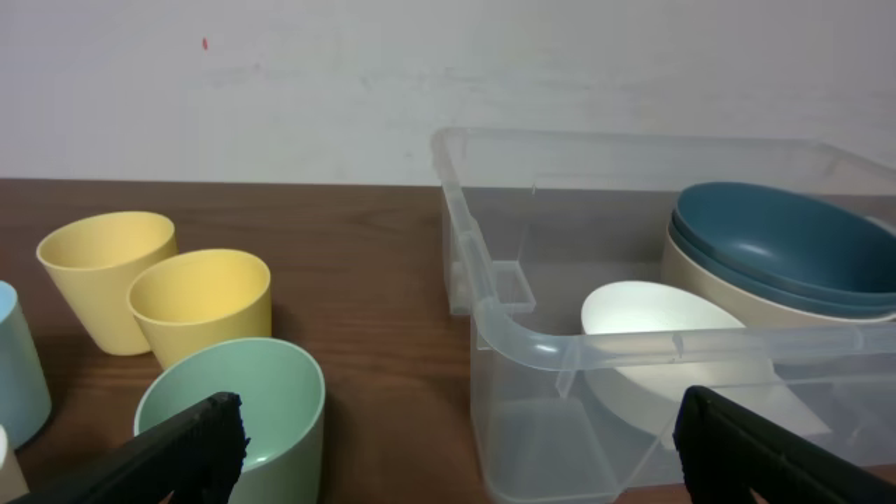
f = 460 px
### Is the green cup near (x=259, y=368) at a distance of less than 40cm from the tips of the gripper fingers?
yes

### The container near (x=557, y=205): left or right of the hand?
right

### Sideways distance, fingertips to the light blue cup near (x=23, y=384) in cm?
23.3cm left

### How far in the gripper's pointing direction does the container near (x=557, y=205) lie beyond the fingertips in cm?
32.1cm

### Teleop check — nudging the hand 6.1cm forward, would it still be short of the light blue cup near (x=23, y=384)?
yes

